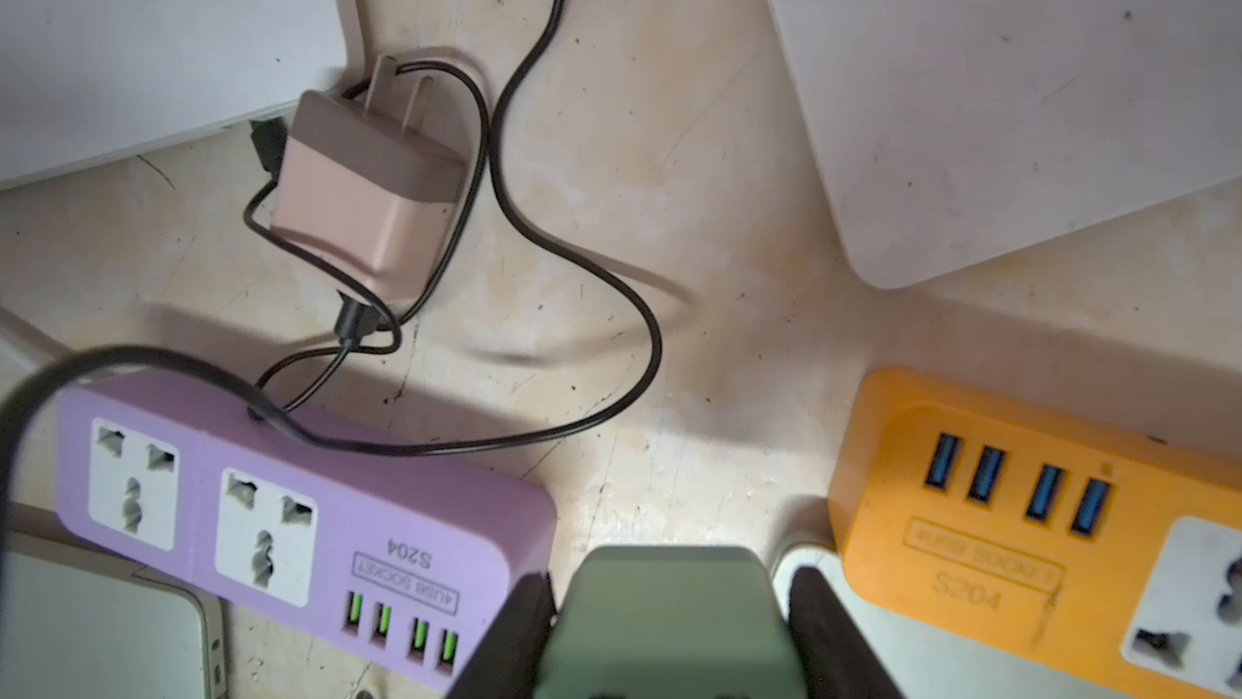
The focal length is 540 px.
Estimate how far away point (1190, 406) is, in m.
0.138
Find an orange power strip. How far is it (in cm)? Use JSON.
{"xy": [1188, 578], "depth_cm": 11.4}
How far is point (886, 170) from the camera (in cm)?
13.4
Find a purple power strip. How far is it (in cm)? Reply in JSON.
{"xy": [381, 551], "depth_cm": 15.3}
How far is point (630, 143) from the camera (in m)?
0.157
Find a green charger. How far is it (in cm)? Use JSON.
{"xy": [668, 697], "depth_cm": 7.1}
